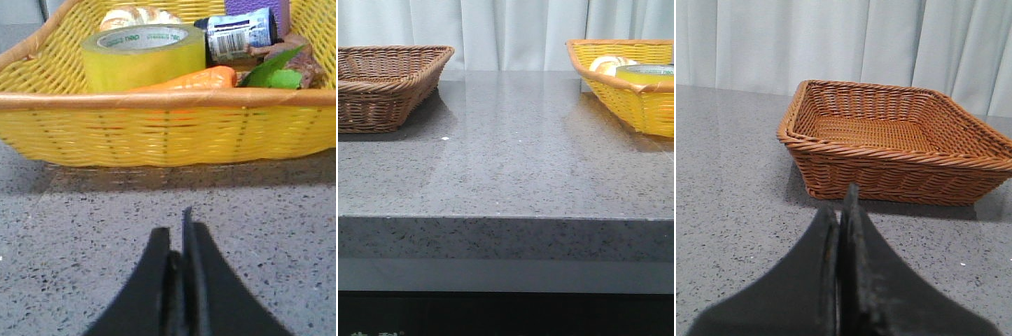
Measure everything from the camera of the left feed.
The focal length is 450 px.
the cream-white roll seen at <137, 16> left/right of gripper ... left
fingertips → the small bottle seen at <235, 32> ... 35.1 centimetres
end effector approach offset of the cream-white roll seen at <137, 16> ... 42.0 centimetres
